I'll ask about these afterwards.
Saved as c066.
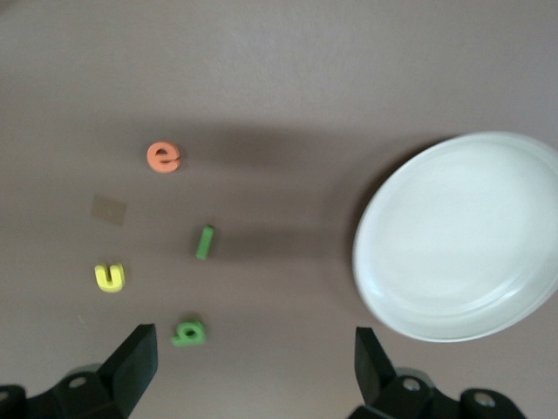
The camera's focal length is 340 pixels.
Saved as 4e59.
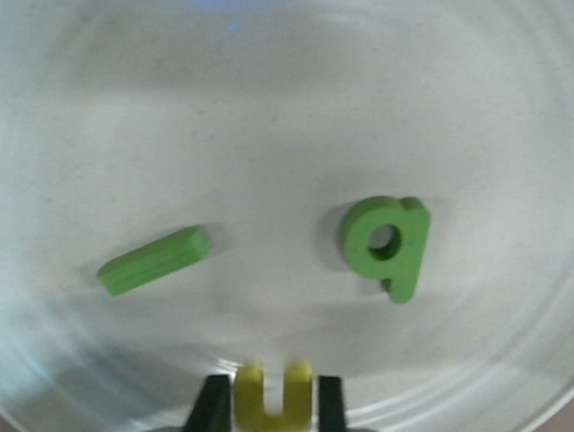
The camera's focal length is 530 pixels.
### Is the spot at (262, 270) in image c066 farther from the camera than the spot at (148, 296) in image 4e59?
yes

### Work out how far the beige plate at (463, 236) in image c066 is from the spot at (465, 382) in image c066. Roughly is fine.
approximately 0.18 metres

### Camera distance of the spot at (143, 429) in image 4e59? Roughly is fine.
approximately 0.17 metres

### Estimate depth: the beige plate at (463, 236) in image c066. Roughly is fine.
approximately 0.31 metres

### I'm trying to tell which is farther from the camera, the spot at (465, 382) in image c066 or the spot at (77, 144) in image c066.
the spot at (465, 382) in image c066

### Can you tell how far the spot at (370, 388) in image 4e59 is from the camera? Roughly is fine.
approximately 0.18 metres

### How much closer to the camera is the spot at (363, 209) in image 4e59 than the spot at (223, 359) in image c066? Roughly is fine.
0.20 metres

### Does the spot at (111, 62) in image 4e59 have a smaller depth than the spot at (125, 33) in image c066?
yes

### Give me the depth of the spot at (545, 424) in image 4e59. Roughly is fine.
approximately 0.21 metres

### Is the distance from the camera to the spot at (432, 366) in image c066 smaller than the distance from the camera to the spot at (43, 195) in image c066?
no

